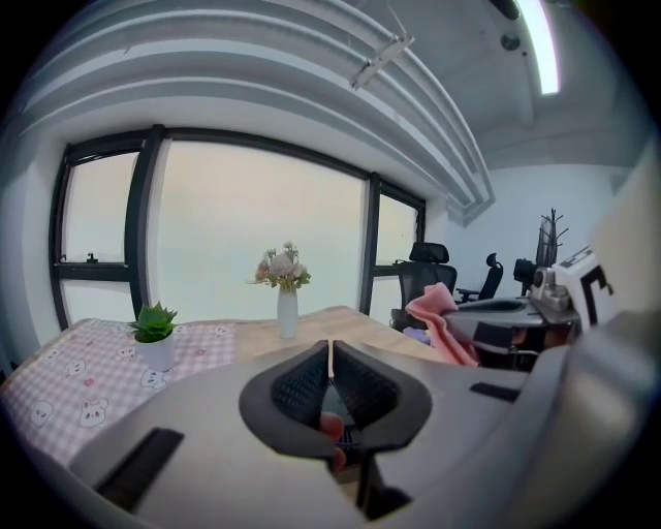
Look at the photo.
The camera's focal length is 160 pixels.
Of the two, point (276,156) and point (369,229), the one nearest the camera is point (276,156).
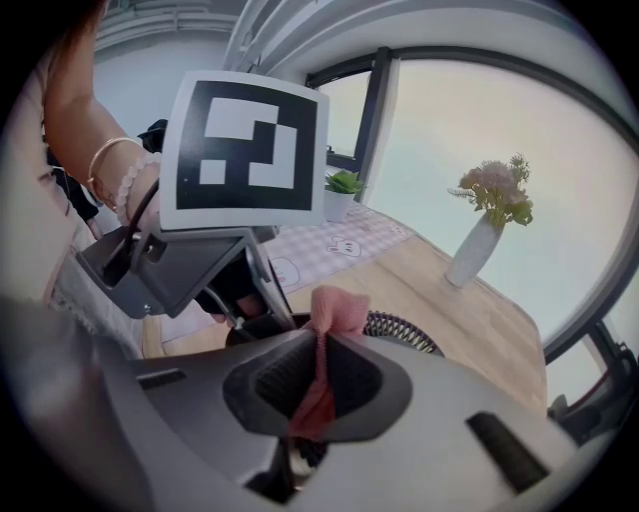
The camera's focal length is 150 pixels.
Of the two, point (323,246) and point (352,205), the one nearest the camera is point (323,246).
